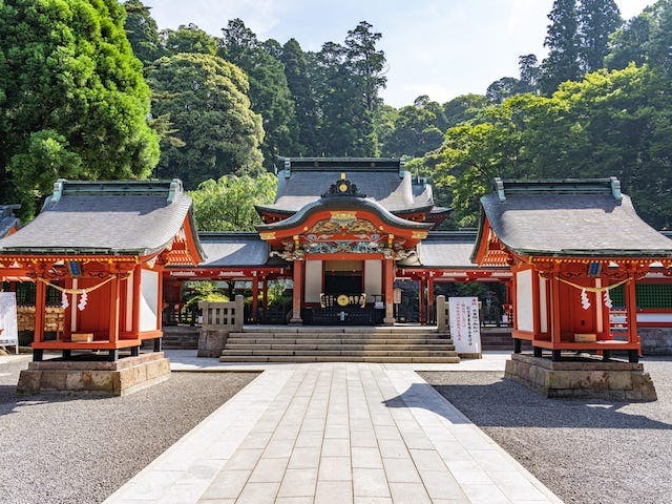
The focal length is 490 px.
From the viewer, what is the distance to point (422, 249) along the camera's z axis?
22085 mm

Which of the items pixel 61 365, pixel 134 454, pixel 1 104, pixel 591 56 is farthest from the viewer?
pixel 591 56

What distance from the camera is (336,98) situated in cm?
5560

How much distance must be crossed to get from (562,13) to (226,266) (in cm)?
4487

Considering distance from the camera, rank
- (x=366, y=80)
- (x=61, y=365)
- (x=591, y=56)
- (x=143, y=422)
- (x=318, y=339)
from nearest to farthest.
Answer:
(x=143, y=422)
(x=61, y=365)
(x=318, y=339)
(x=591, y=56)
(x=366, y=80)

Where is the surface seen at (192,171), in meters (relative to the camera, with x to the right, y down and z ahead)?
(-11.61, -6.52, 40.36)

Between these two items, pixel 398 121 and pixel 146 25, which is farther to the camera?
pixel 398 121

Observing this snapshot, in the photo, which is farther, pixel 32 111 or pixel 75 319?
pixel 32 111

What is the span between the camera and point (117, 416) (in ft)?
25.9

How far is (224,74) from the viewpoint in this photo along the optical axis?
145 feet

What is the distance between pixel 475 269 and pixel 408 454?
1531 cm

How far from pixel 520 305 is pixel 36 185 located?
18.6 meters

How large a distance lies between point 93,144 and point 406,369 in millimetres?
16412

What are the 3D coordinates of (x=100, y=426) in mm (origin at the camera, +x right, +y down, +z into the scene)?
(-3411, 2532, 7232)

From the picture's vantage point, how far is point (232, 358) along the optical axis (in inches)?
572

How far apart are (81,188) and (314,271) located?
1038 cm

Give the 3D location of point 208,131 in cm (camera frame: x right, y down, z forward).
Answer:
(-1025, -967, 3999)

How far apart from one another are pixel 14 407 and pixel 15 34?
56.9ft

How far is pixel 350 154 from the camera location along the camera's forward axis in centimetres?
5292

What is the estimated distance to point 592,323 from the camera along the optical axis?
35.1 feet

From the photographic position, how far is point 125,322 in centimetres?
1074

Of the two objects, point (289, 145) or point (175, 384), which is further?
point (289, 145)

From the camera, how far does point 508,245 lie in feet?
32.2
